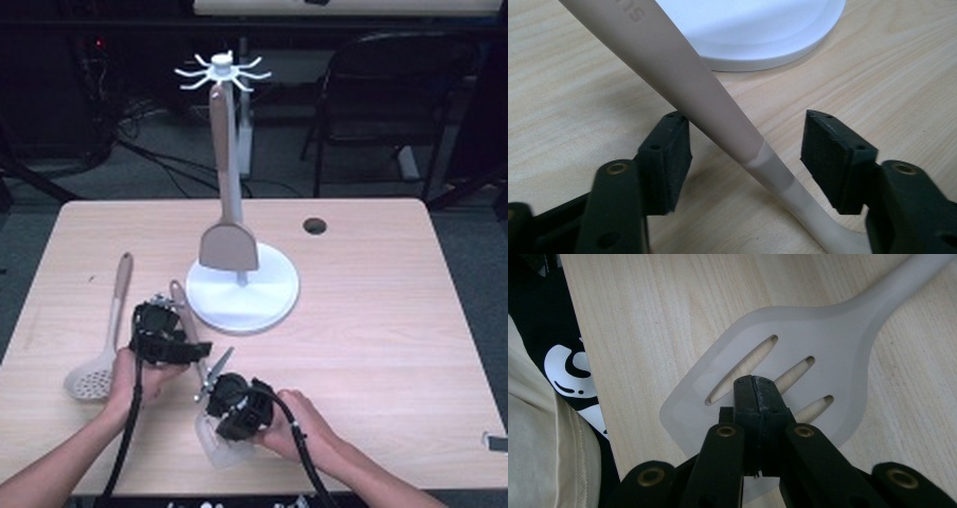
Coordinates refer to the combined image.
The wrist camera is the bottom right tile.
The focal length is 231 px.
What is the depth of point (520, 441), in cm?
13.6
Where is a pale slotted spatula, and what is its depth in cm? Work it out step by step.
Location: (803, 338)
Edges: (797, 308), (845, 441)
Size in pixels = √((845 − 797)² + (441 − 308)²) = 141 px
True size ≈ 7.0 cm
Distance = focal length × true size / size in pixels = 231 × 7.0 / 141 = 11.5 cm
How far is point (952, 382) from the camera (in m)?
0.106
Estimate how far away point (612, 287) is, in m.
0.130
